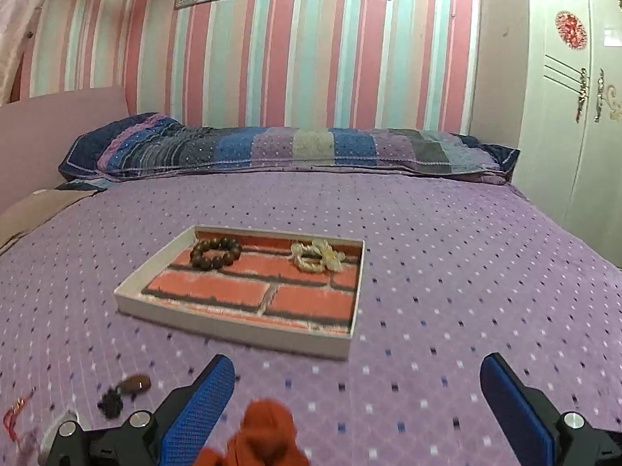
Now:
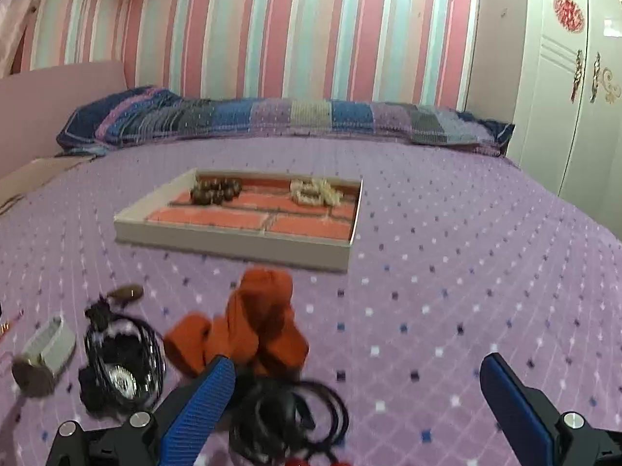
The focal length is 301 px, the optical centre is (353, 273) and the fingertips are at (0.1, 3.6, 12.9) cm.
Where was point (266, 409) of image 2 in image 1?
out of view
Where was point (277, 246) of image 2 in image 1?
[279, 336]
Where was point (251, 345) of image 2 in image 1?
out of view
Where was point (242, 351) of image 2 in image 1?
out of view
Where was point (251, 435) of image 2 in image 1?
out of view
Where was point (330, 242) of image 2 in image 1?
[331, 332]
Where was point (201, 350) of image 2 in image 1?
out of view
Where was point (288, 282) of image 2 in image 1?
[288, 422]
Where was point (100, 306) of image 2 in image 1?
[111, 399]
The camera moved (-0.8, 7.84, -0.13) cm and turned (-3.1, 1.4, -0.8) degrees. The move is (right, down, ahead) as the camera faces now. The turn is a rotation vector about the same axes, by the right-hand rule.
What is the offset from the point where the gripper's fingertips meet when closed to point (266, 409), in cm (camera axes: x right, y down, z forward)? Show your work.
In image 1: out of view, so can't triangulate
Depth ≈ 13.9 cm
Right of the camera ≈ -4.5 cm
Down from the camera ≈ 7.0 cm
From the fingertips = (right, down, depth) − fingertips = (-4.5, 7.0, 13.9) − (0.1, 3.6, 12.9) = (-4.6, 3.4, 1.0) cm
Between the fingers? no
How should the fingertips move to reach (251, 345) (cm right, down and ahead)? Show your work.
In image 1: out of view, so can't triangulate
Depth ≈ 15.2 cm
Right of the camera ≈ -5.5 cm
Down from the camera ≈ 3.8 cm
From the fingertips = (right, down, depth) − fingertips = (-5.5, 3.8, 15.2) − (0.1, 3.6, 12.9) = (-5.6, 0.2, 2.3) cm
Between the fingers? no
